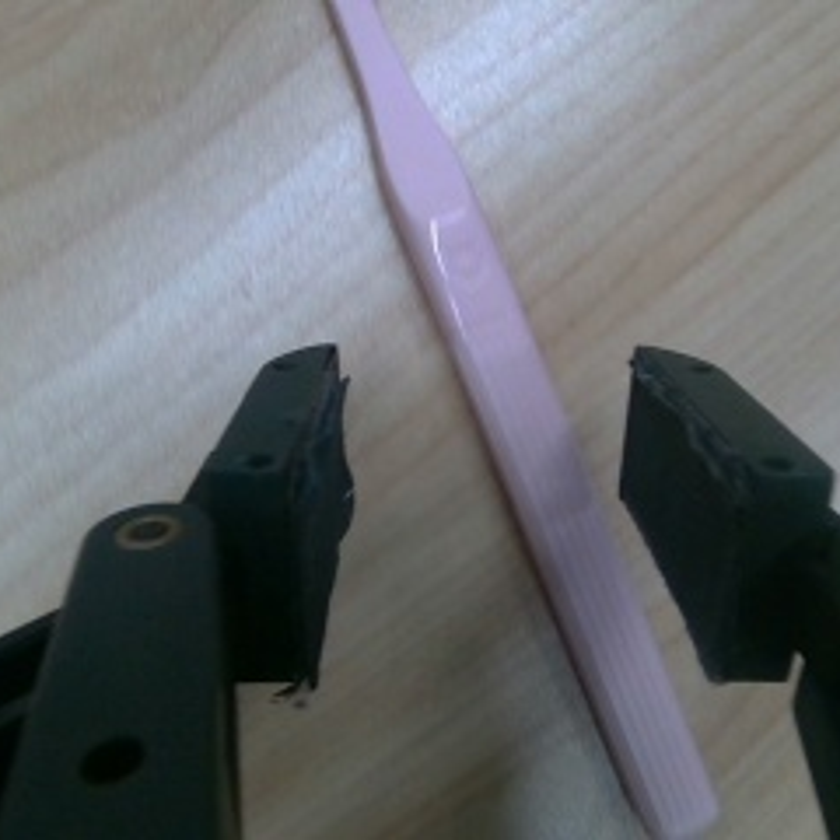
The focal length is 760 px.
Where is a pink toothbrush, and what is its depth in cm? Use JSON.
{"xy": [428, 194], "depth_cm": 11.7}
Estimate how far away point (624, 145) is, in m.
0.13
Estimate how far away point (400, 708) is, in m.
0.12
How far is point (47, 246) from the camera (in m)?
0.11
